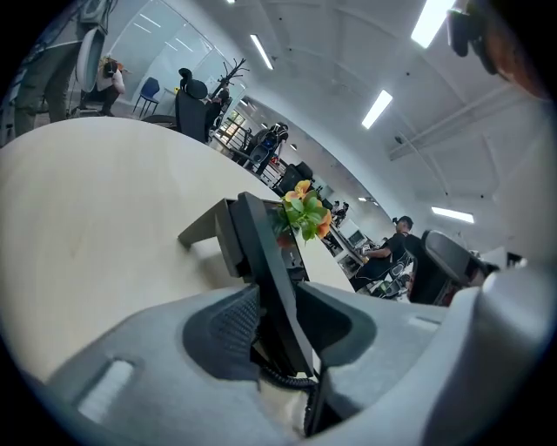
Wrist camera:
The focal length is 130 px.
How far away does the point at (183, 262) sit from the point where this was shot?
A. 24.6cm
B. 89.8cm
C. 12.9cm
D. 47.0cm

C

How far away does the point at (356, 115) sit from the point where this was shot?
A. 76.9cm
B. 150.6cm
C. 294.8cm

C

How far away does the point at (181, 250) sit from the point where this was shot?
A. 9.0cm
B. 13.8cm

B

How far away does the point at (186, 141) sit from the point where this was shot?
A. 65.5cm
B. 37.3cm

B

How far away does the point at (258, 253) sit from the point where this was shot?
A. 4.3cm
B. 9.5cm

B

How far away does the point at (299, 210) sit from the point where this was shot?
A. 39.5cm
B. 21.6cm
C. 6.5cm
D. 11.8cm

B

